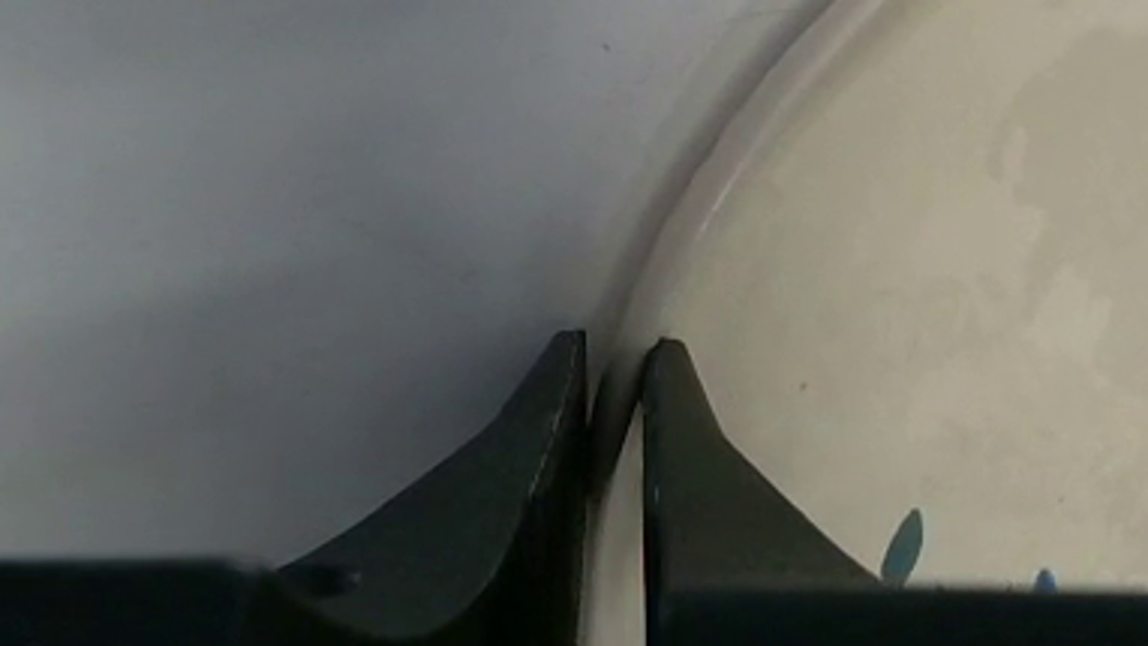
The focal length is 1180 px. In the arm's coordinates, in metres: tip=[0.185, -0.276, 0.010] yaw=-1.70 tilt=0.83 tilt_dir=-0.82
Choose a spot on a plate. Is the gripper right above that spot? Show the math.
Plate: pixel (1095, 262)
Spot straight below the gripper: (616, 355)
Offset right in the image: about 0.083 m
Offset up in the image: about 0.001 m
Image right, in the arm's axes = (cos(yaw), sin(yaw)) = (cos(-1.70), sin(-1.70)) = (-0.129, -0.992)
Image up, in the arm's axes = (-sin(yaw), cos(yaw)) = (0.992, -0.129)
Move = offset right * image right + offset up * image up = 0.083 * (-0.129, -0.992) + 0.001 * (0.992, -0.129) = (-0.010, -0.082) m
New position = tip + move = (0.185, -0.276) + (-0.010, -0.082) = (0.175, -0.358) m
Length of the move = sqrt((-0.010)^2 + (-0.082)^2) = 0.083 m
Lined up (within 0.02 m)? 0.083 >= 0.02, so no
